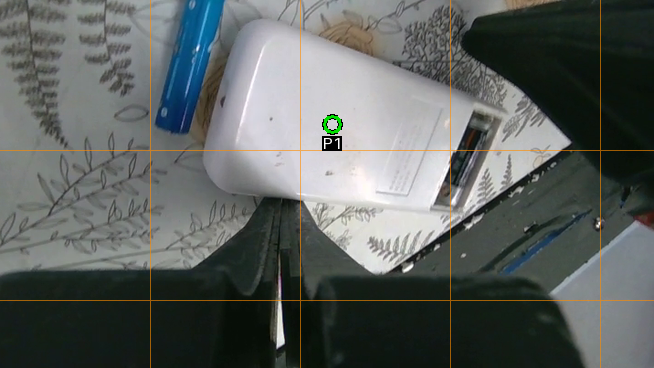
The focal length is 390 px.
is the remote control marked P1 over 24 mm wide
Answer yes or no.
Yes

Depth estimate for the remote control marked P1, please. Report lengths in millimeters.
127 mm

